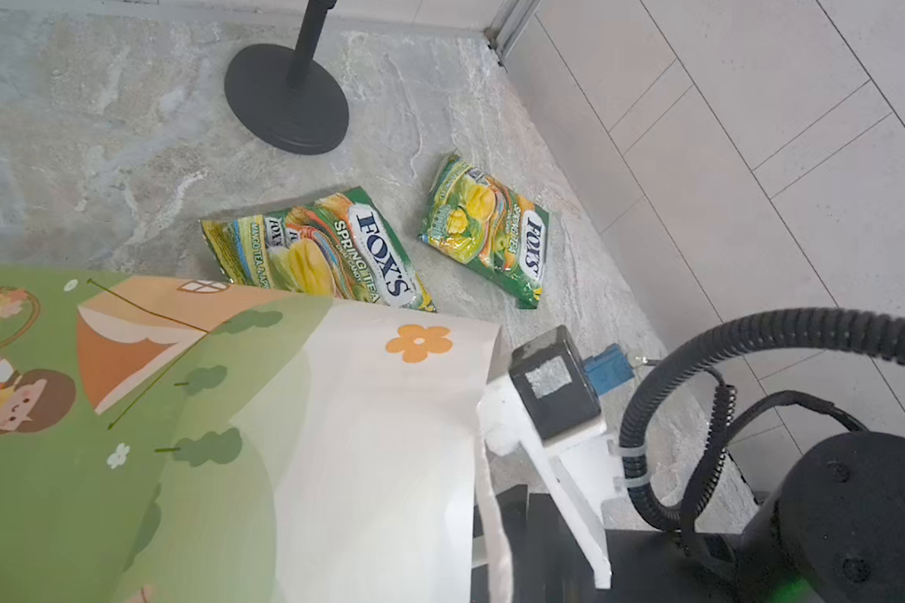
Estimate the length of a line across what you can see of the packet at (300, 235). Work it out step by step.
Physical size ≈ 16.6 cm
Opposite edges: (201, 221), (404, 251)
Apparent size = √((404 − 201)² + (251 − 221)²) = 205 px
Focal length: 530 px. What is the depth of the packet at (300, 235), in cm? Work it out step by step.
Depth = focal length × physical size ÷ apparent size = 530 × 16.6 ÷ 205 = 42.9 cm
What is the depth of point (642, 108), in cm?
68.1
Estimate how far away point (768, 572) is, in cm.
18.4
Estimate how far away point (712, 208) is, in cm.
66.0
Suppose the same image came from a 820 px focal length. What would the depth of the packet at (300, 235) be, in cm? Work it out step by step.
Depth = focal length × physical size ÷ apparent size = 820 × 16.6 ÷ 205 = 66.4 cm
